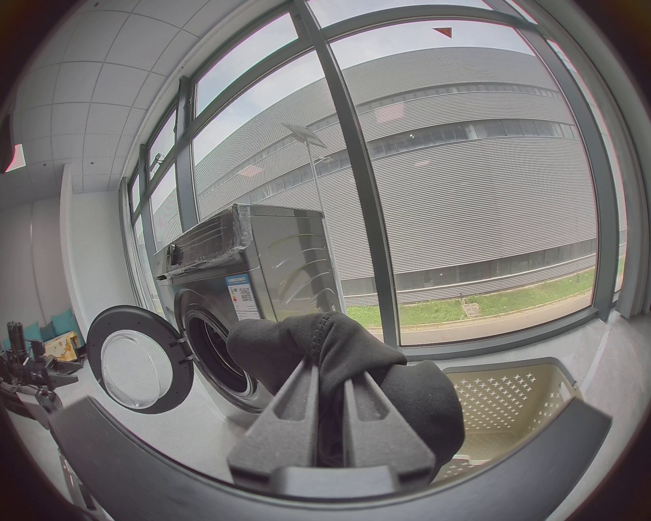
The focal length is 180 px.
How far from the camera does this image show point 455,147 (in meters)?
0.593

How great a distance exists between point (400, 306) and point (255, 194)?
1100 millimetres

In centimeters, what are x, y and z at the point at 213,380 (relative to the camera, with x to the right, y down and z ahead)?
(-44.6, 47.9, 54.0)

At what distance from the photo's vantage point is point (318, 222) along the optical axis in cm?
59.9

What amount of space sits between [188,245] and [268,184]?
2.541 feet

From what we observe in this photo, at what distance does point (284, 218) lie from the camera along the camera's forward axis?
42.0cm

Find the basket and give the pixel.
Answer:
(514, 401)

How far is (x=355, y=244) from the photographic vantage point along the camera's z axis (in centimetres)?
87.2

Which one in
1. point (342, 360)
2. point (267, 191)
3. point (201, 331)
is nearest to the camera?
point (342, 360)

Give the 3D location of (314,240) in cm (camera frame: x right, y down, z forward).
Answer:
(-3.5, -6.1, 54.6)

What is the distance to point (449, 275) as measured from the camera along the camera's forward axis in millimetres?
741

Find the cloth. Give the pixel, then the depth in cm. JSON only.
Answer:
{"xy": [326, 345], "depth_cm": 7.8}

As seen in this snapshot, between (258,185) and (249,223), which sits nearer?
(249,223)

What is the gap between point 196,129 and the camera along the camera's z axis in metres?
1.194

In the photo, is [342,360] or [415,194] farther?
[415,194]

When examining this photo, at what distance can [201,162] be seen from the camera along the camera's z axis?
4.133 ft

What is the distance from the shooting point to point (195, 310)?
42.9 cm

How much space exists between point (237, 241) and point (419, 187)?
750 millimetres

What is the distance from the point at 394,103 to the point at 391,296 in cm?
90.6
